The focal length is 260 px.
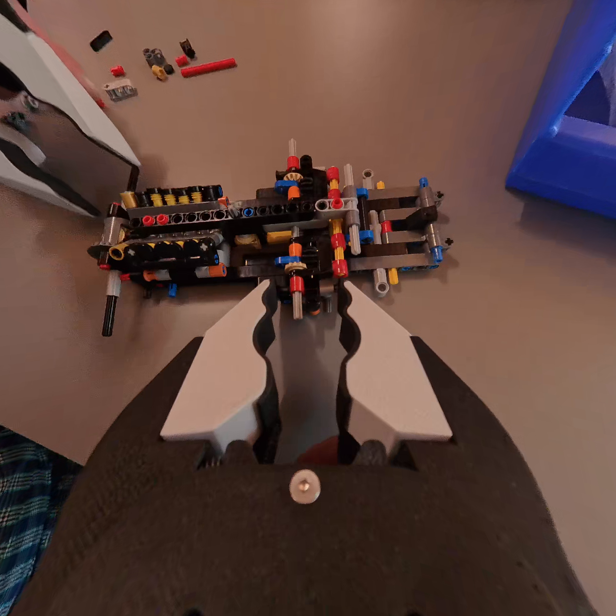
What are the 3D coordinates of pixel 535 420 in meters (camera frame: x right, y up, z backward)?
(0.117, -0.058, -0.133)

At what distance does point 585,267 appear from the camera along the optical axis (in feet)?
0.51

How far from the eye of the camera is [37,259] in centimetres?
18.1

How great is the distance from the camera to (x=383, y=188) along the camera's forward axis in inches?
6.45

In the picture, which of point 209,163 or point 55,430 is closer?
point 55,430

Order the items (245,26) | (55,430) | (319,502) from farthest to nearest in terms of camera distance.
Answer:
1. (245,26)
2. (55,430)
3. (319,502)

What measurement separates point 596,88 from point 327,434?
0.30 m

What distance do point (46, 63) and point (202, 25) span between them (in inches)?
7.21

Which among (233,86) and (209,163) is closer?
(209,163)

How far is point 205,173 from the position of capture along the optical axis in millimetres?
194

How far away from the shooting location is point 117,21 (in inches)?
9.95

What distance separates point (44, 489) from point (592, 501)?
0.34 meters

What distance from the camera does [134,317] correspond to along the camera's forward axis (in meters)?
0.17

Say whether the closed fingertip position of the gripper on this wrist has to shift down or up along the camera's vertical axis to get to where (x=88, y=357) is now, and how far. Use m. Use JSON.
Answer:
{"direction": "down", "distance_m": 0.046}

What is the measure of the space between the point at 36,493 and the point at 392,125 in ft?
1.23

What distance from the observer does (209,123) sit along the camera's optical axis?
0.21 m

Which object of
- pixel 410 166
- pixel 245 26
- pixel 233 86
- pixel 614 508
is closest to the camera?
pixel 614 508

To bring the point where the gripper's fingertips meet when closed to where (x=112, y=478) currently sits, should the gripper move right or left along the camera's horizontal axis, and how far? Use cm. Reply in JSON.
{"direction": "left", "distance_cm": 4.1}

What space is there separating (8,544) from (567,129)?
1.279 ft

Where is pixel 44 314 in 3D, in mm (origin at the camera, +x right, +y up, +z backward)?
(-173, -4, -169)

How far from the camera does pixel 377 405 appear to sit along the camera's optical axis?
0.227 ft

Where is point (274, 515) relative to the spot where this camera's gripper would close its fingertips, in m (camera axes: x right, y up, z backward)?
(-0.006, -0.051, 0.107)

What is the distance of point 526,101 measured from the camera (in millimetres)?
192

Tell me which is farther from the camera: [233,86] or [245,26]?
[245,26]

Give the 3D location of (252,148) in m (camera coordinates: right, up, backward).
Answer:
(-0.042, 0.123, -0.198)

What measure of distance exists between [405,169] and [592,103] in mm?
140

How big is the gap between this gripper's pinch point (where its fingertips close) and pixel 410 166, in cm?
11.6
